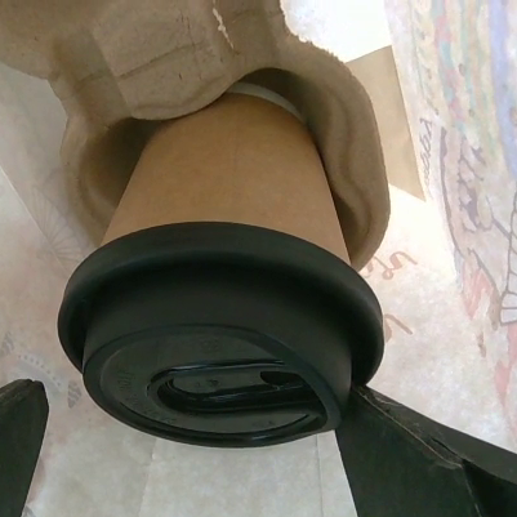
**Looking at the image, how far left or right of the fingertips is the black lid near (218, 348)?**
0.9 cm to the right

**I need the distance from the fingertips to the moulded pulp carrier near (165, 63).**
8.8 cm

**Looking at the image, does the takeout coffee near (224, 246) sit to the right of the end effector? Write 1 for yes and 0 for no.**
1

